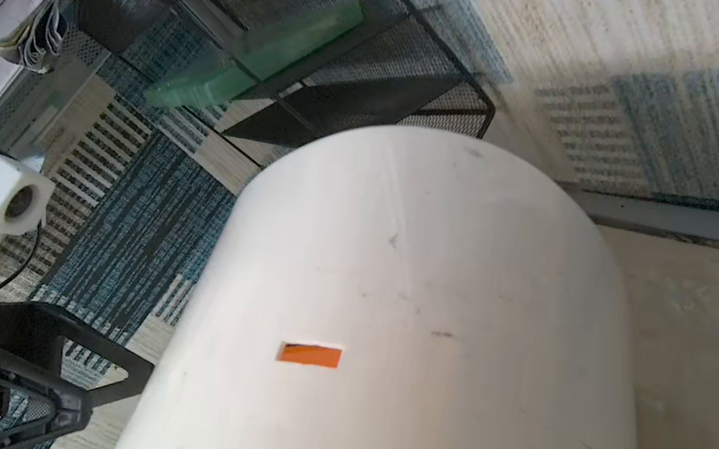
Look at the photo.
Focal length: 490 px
The photo places the spot at (717, 345) at a depth of 31 cm.
The spot at (585, 252) is at a depth of 19 cm.
The z-distance from the camera to the spot at (294, 342) is 16 cm.
The photo places the spot at (704, 248) at a depth of 36 cm.
The spot at (475, 60) lies at roughly 44 cm from the camera.
Measured from the camera, the spot at (504, 26) is 39 cm away.
The distance from the camera to the spot at (79, 187) is 67 cm.
